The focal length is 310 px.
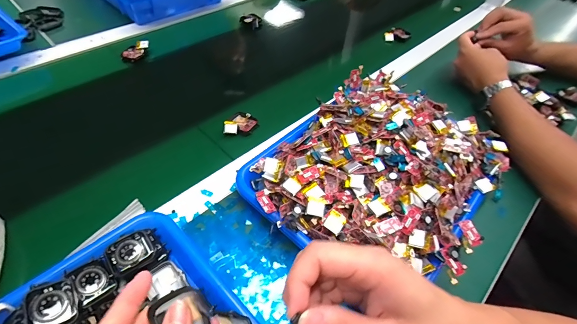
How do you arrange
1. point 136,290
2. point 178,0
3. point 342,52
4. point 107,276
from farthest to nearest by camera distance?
point 342,52
point 178,0
point 107,276
point 136,290

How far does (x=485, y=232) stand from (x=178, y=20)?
71.1 centimetres

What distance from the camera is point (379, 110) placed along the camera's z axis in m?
0.424

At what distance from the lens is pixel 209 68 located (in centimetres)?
119.0

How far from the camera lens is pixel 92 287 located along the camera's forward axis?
290 millimetres

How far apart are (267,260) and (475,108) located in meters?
0.456

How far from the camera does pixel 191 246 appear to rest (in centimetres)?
33.0

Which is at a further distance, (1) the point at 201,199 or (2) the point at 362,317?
(1) the point at 201,199

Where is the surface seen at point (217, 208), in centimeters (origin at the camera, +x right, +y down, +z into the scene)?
(-8.9, 5.8, 39.0)

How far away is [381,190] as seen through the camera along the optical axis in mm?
351

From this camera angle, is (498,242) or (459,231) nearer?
(459,231)

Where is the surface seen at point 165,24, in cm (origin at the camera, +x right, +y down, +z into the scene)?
(-26.8, -30.1, 67.6)

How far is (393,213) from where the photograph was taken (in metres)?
0.334

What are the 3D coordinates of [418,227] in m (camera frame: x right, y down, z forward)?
(0.142, 0.071, 0.337)

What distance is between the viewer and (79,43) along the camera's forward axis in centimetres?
58.5

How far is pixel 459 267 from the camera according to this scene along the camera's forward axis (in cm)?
32.1

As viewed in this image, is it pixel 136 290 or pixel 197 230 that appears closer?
pixel 136 290

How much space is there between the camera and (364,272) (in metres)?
0.190

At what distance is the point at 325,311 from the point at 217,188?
25.0 centimetres

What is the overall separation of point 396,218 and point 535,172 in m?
0.265

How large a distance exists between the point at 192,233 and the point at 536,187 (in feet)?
1.567

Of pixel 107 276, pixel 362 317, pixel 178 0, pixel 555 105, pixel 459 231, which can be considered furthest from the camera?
pixel 178 0

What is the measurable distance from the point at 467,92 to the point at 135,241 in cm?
59.6
